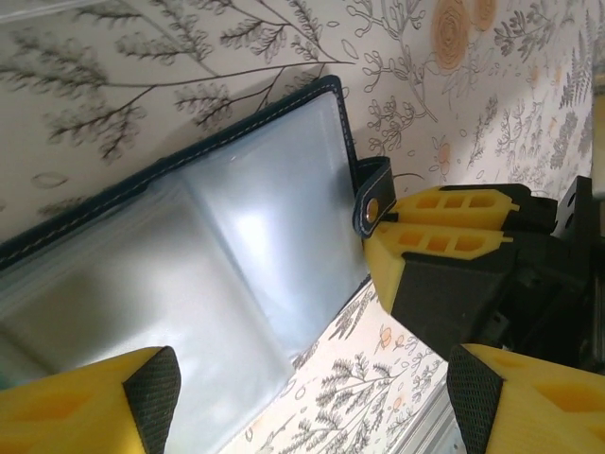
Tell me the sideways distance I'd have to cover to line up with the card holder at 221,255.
The left/right displacement of the card holder at 221,255 relative to the tool tip is 2.9 cm left.
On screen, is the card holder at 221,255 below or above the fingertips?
The card holder at 221,255 appears above the fingertips in the picture.
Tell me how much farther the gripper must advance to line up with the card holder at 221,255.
The remaining forward travel before the fingers are even with the card holder at 221,255 is 3.3 cm.
